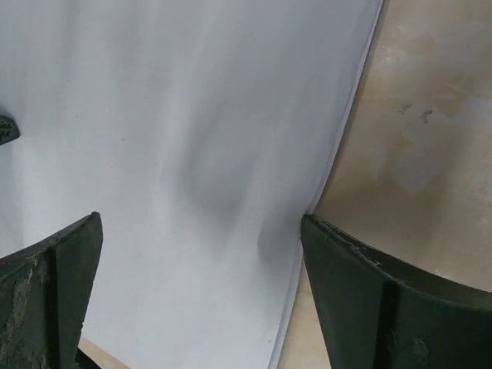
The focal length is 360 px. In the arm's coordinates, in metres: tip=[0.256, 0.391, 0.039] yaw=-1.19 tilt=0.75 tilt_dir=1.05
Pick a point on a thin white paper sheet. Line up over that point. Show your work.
Thin white paper sheet: at (170, 76)
Going straight down, the gripper lands at: (224, 204)
Error right in the picture ≈ -0.027 m
Error up in the picture ≈ 0.057 m
Picture right, in the arm's axes = (cos(yaw), sin(yaw)) = (cos(-1.19), sin(-1.19)) = (0.372, -0.928)
Picture up, in the arm's axes = (-sin(yaw), cos(yaw)) = (0.928, 0.372)
Move = error right × picture right + error up × picture up = -0.027 × (0.372, -0.928) + 0.057 × (0.928, 0.372) = (0.043, 0.046) m
Goal = tip + move = (0.256, 0.391) + (0.043, 0.046) = (0.299, 0.437) m
Distance to move = √(0.043² + 0.046²) = 0.063 m
Lined up to begin with (within 0.02 m)? 0.063 ≥ 0.02, so no
